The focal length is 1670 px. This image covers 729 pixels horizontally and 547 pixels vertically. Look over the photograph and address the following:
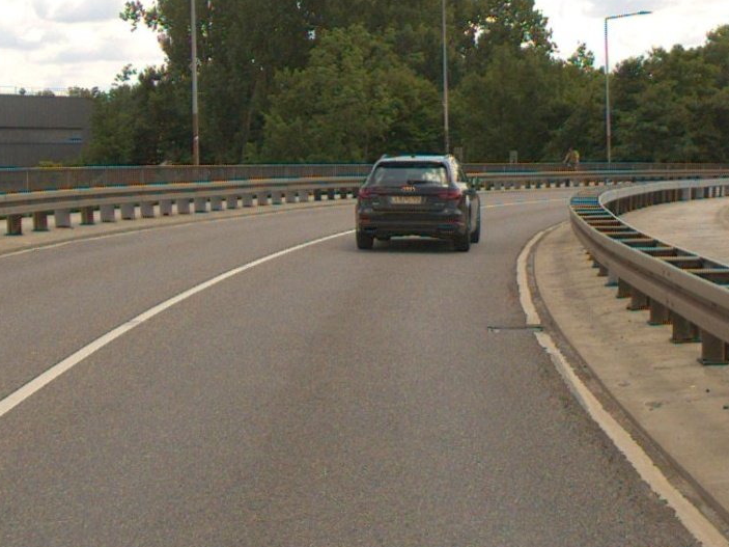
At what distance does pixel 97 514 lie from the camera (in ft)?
23.5

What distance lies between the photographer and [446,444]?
30.0 ft

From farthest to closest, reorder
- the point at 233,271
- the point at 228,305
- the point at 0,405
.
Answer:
the point at 233,271, the point at 228,305, the point at 0,405

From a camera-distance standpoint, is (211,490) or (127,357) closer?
(211,490)

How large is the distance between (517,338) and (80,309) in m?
4.42

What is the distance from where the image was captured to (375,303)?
56.5 feet

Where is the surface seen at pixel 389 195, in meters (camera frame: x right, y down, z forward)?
(0.37, -1.10, 25.02)

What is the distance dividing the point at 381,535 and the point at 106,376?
4866 millimetres

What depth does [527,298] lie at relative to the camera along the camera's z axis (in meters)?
17.9

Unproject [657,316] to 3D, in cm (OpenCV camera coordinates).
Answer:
(249, 34, 1439)

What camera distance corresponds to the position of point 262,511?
7251mm

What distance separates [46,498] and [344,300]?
9905 millimetres

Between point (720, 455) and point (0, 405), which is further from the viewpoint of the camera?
point (0, 405)

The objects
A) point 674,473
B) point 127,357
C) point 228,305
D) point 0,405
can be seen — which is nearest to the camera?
point 674,473

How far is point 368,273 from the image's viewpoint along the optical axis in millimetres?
21156

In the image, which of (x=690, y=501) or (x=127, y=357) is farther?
(x=127, y=357)

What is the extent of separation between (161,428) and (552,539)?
308 cm

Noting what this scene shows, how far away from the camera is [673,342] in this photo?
12849 millimetres

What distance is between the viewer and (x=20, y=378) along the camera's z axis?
36.7ft

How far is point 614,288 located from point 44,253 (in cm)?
947

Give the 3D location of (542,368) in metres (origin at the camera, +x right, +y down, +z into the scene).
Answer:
(1.29, 0.66, 12.31)

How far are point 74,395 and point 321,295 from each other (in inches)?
304

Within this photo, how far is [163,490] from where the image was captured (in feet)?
25.2
